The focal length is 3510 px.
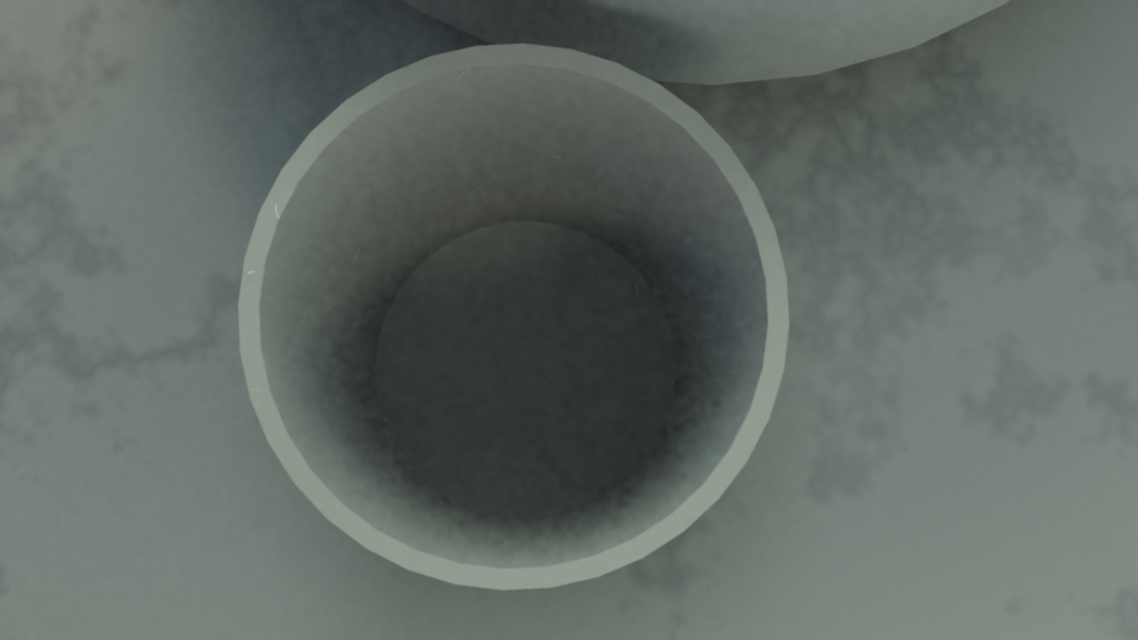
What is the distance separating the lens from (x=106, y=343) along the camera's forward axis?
0.575 metres

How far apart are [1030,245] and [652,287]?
6.3 centimetres

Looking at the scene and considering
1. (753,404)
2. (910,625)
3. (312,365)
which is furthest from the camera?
(910,625)

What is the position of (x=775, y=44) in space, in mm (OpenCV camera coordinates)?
(32, -43, 546)

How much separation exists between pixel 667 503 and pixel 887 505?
7.5cm

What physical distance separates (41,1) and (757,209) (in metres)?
0.146

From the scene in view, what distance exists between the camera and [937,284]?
0.575m

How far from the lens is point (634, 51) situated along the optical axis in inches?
21.79

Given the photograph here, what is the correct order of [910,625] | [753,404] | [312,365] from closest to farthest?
[753,404]
[312,365]
[910,625]

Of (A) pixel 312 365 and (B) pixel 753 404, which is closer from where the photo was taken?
(B) pixel 753 404

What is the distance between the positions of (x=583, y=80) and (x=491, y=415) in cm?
8.3

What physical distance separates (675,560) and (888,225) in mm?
65

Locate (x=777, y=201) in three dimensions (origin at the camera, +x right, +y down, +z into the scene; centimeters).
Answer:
(3.4, -1.9, 57.7)

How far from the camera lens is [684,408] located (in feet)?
1.817

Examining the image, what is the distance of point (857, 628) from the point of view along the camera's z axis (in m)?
0.568

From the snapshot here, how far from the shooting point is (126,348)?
57.5cm

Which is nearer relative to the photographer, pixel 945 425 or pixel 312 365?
pixel 312 365

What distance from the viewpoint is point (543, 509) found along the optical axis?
0.567 metres

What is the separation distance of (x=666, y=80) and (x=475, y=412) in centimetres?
6.4

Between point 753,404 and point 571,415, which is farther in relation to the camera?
point 571,415

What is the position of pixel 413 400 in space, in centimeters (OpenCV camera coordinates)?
(-2.5, 1.3, 57.0)

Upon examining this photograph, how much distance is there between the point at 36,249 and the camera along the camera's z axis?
57.7cm

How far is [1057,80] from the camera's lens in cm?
57.9
